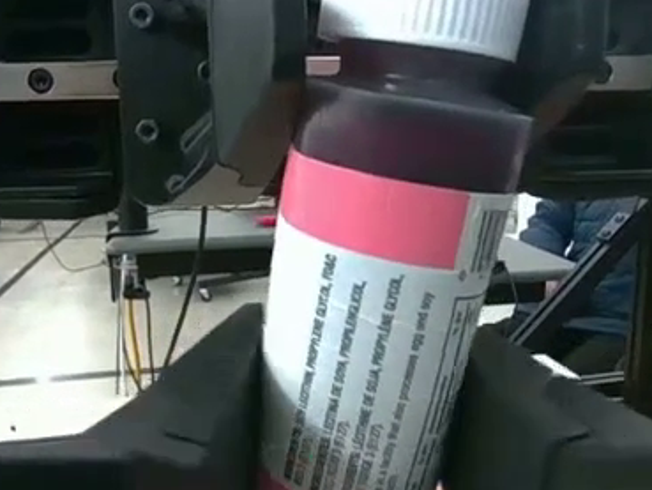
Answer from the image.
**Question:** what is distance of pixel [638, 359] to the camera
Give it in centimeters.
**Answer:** about 61.6 cm

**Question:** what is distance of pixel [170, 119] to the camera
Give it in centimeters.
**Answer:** about 12.3 cm

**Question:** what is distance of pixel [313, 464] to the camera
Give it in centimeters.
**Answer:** about 7.8 cm

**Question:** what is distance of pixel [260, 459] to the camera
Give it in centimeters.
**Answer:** about 8.4 cm

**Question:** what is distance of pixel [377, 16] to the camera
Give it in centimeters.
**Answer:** about 6.7 cm

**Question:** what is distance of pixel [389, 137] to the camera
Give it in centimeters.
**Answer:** about 6.5 cm

